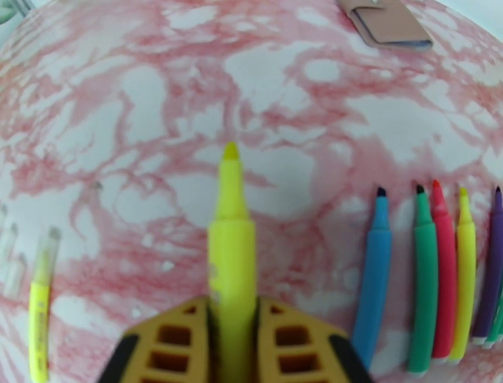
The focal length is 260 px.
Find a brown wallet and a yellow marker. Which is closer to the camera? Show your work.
Brown wallet: at (385, 22), depth ≈ 17.3 cm
Yellow marker: at (231, 233), depth ≈ 8.3 cm
Compare the depths: 8.3 < 17.3
Closer: yellow marker
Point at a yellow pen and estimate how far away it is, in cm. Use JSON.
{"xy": [48, 245], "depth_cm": 15.0}
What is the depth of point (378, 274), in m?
0.117
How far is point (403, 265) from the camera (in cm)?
12.6
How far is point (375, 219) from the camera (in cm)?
13.0
